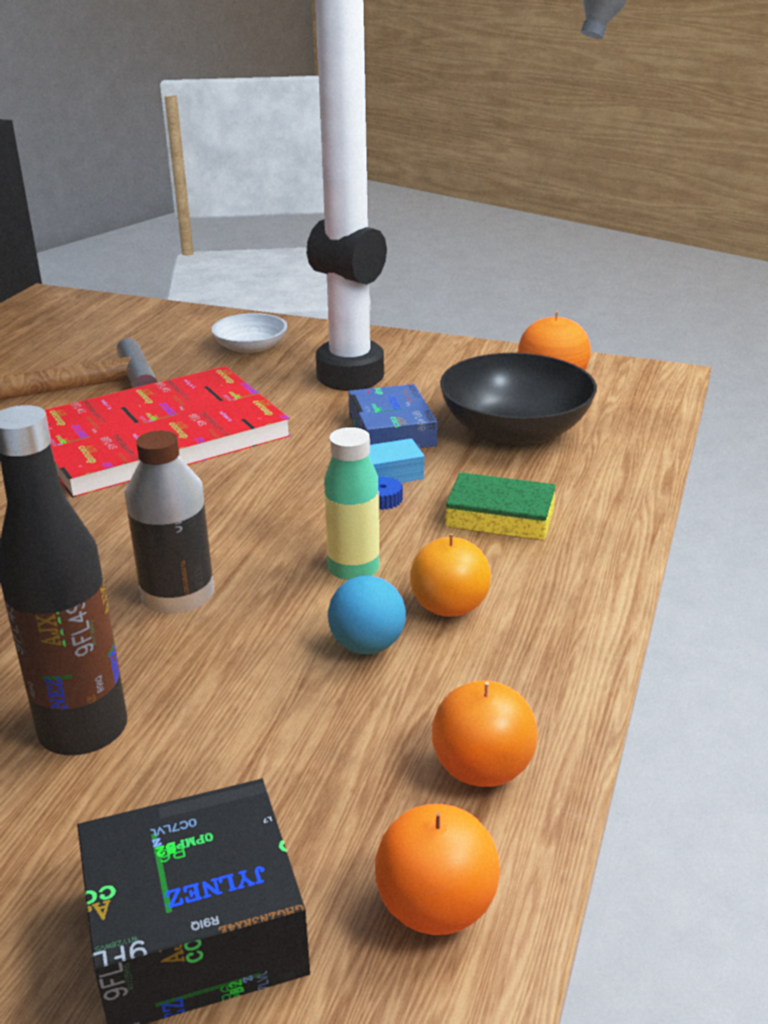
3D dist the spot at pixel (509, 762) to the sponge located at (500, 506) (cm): 31.2
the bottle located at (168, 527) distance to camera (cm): 79.2
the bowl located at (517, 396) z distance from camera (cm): 112.9
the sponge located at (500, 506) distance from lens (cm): 91.4
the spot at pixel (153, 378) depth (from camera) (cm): 115.9
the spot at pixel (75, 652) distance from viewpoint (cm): 66.2
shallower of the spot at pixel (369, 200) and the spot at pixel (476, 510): spot at pixel (476, 510)
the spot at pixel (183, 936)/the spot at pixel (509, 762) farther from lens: spot at pixel (509, 762)
